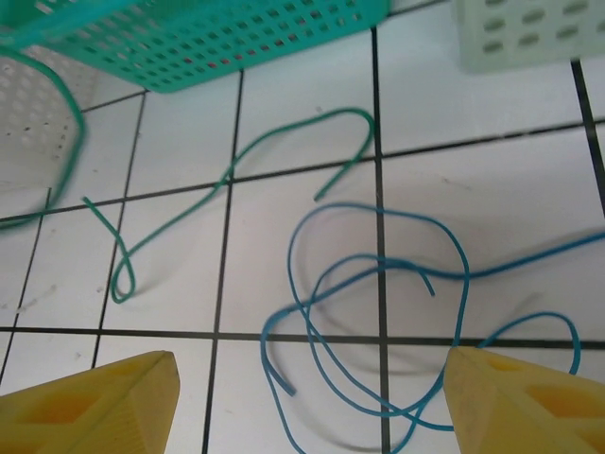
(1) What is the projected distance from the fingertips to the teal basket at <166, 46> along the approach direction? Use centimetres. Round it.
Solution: approximately 20 cm
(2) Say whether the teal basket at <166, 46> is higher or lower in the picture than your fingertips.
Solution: higher
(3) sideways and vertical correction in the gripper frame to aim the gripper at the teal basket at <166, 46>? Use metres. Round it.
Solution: left: 0.09 m, up: 0.07 m
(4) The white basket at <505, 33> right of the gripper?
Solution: yes
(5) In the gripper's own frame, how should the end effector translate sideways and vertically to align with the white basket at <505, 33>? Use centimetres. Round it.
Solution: right: 9 cm, up: 8 cm
